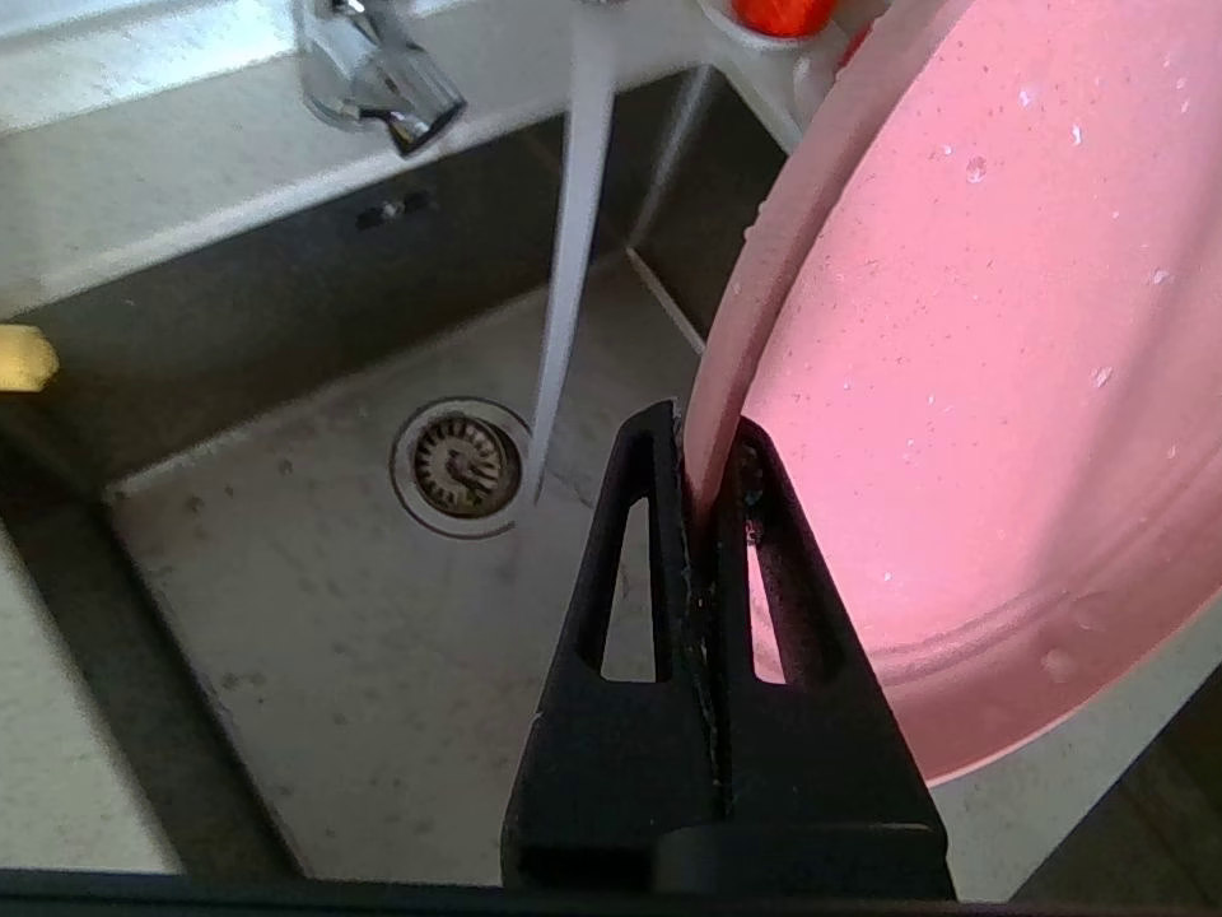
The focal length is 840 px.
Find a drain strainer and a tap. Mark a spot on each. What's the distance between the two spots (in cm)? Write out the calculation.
Drain strainer: pixel (461, 441), depth ≈ 62.2 cm
Tap: pixel (376, 80), depth ≈ 36.7 cm
Difference in the image plane ≈ 15.2 cm
Depth difference = 62.2 - 36.7 = 25.5 cm
Total distance = √(difference in the image plane² + depth difference²) = √(15.2² + 25.5²) = 29.7 cm
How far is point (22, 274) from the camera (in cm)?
36.0
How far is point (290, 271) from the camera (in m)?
0.453
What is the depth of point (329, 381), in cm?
58.8
